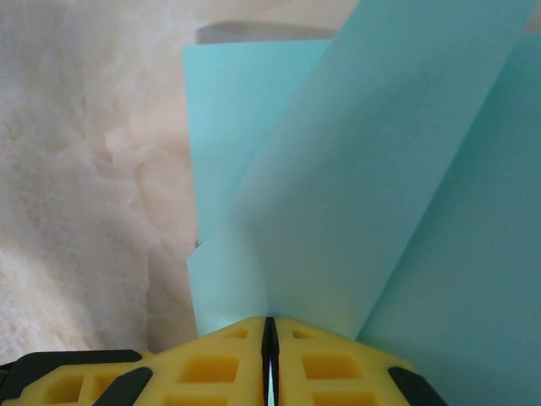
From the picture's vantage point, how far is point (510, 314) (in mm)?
59

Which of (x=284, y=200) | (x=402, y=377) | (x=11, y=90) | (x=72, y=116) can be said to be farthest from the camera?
(x=11, y=90)

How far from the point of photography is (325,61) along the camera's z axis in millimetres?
66

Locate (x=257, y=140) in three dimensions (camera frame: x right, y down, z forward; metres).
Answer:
(-0.003, -0.016, 0.080)

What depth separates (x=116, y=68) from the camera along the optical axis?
10.3 cm

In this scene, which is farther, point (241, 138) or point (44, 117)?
point (44, 117)

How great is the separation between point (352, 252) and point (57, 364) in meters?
0.108

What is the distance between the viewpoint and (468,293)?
63 millimetres

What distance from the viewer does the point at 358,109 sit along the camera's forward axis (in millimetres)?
65

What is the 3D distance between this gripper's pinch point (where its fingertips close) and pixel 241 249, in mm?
25

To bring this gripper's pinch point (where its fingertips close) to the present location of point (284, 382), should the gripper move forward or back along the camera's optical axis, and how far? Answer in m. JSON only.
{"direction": "back", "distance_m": 0.033}

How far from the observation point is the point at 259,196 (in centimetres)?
8.5

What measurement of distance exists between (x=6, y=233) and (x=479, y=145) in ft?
0.825

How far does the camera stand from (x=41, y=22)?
0.390 feet

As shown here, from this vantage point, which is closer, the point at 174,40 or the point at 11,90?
the point at 174,40

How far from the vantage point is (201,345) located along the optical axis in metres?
0.073

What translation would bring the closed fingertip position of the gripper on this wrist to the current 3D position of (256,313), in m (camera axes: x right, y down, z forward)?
(-0.005, -0.004, 0.004)

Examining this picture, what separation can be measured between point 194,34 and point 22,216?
163mm

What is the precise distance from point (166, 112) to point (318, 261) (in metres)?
0.060

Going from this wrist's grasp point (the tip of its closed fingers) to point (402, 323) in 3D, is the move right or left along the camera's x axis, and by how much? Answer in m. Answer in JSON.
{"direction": "right", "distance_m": 0.028}

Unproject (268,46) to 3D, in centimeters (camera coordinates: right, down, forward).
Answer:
(0.0, -3.5, 7.2)

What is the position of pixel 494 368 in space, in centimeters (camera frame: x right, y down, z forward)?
(4.3, 3.1, 6.4)

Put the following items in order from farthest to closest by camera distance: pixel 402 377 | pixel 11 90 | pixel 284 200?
pixel 11 90 > pixel 284 200 > pixel 402 377

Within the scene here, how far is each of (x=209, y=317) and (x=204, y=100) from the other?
6.9 centimetres

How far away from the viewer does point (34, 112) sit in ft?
0.462

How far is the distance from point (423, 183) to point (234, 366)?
0.173 feet

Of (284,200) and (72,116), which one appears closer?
(284,200)
